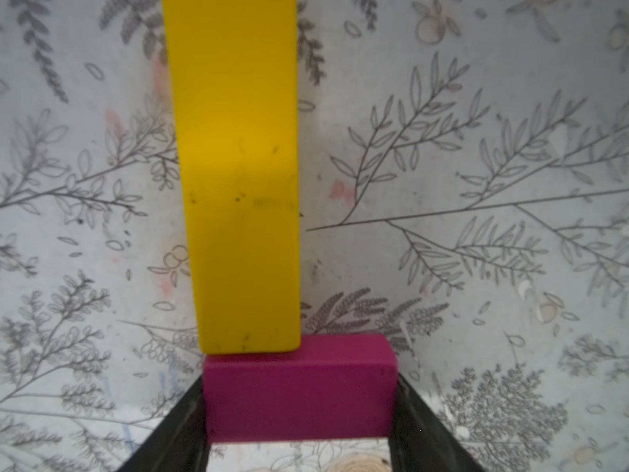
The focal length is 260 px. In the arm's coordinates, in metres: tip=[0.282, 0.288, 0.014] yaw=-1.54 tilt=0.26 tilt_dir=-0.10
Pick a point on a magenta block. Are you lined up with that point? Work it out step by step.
Magenta block: at (318, 392)
Where the gripper would land: (302, 386)
Offset right in the picture ≈ 0.004 m
Offset up in the picture ≈ 0.009 m (measured parallel to the ground, though from here the point appears below the landing spot)
Picture right, in the arm's axes = (cos(yaw), sin(yaw)) = (cos(-1.54), sin(-1.54)) = (0.031, -1.000)
Picture up, in the arm's axes = (-sin(yaw), cos(yaw)) = (1.000, 0.031)
Move = offset right * picture right + offset up * picture up = 0.004 * (0.031, -1.000) + 0.009 * (1.000, 0.031) = (0.009, -0.004) m
New position = tip + move = (0.282, 0.288) + (0.009, -0.004) = (0.291, 0.284) m
Length of the move = sqrt(0.009^2 + (-0.004)^2) = 0.010 m
Lined up (within 0.02 m)? 0.010 < 0.02, so yes
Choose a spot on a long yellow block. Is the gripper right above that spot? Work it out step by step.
Long yellow block: at (231, 40)
Where the gripper would land: (302, 386)
Offset right in the picture ≈ -0.018 m
Offset up in the picture ≈ 0.098 m
Picture right, in the arm's axes = (cos(yaw), sin(yaw)) = (cos(-1.54), sin(-1.54)) = (0.031, -1.000)
Picture up, in the arm's axes = (-sin(yaw), cos(yaw)) = (1.000, 0.031)
Move = offset right * picture right + offset up * picture up = -0.018 * (0.031, -1.000) + 0.098 * (1.000, 0.031) = (0.097, 0.021) m
New position = tip + move = (0.282, 0.288) + (0.097, 0.021) = (0.379, 0.309) m
Length of the move = sqrt(0.097^2 + 0.021^2) = 0.099 m
Lined up (within 0.02 m)? 0.099 >= 0.02, so no
